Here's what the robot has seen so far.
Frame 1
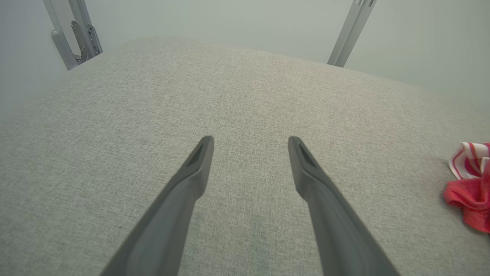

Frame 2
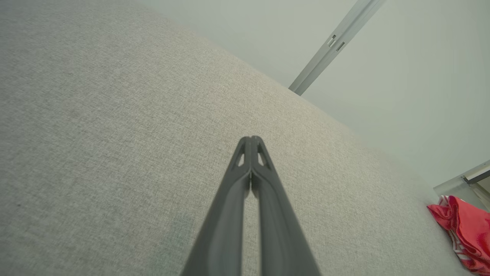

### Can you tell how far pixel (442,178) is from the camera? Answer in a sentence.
I'd estimate 92.9 cm.

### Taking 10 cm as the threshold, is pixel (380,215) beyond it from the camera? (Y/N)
Y

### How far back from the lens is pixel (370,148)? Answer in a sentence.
The depth is 46.1 cm.

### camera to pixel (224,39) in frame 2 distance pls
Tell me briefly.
About 69.1 cm from the camera.

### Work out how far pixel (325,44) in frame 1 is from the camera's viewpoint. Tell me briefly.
Maybe 66.0 cm.

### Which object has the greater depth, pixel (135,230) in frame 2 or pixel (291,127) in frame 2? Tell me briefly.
Pixel (291,127) in frame 2, by depth.

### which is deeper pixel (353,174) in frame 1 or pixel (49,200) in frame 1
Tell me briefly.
Pixel (353,174) in frame 1, by depth.

